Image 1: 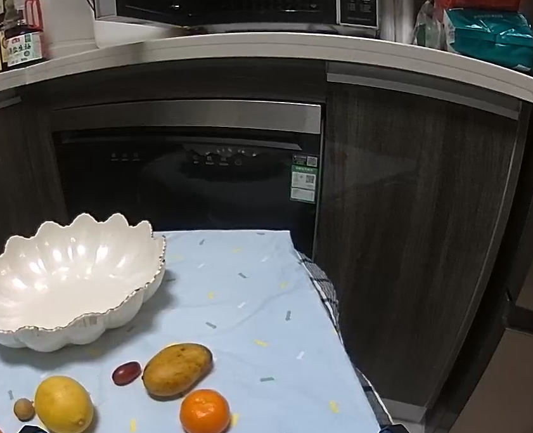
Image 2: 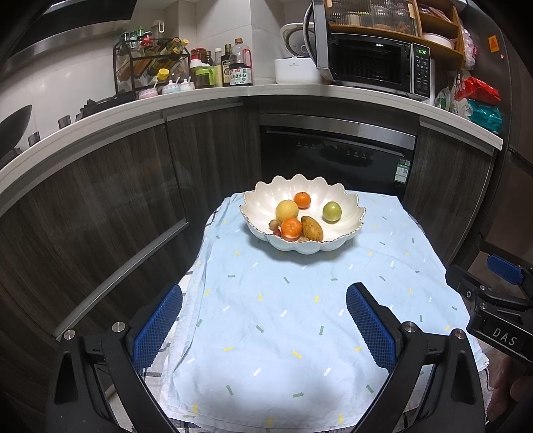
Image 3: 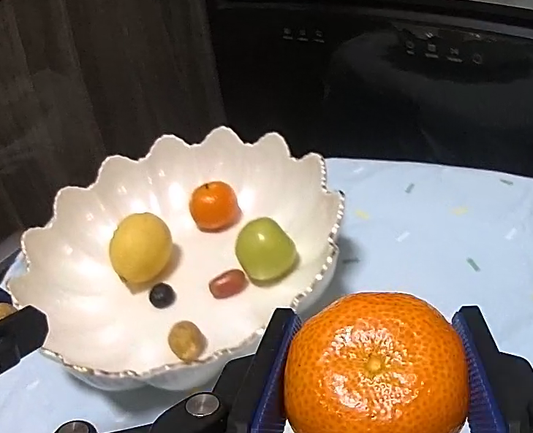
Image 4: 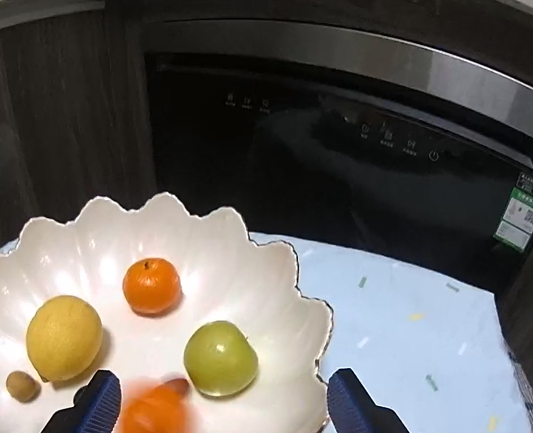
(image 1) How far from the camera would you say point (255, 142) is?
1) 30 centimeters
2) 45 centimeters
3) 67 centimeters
3)
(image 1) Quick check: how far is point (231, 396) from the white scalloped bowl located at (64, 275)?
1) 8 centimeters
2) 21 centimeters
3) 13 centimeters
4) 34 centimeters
4)
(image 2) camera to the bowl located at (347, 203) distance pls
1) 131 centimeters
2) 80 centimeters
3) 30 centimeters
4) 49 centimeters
4)
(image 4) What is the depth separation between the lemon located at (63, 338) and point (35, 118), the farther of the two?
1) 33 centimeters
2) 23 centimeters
2)
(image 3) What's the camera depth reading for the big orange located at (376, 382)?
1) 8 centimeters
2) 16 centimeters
1)
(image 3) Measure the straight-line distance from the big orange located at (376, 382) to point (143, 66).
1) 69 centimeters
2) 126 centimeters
1)
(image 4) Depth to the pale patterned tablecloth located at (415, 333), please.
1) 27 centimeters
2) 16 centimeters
1)
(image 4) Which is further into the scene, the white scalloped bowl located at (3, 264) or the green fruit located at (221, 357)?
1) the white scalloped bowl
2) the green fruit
1)
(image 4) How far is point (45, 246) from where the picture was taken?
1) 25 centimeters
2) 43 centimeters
1)
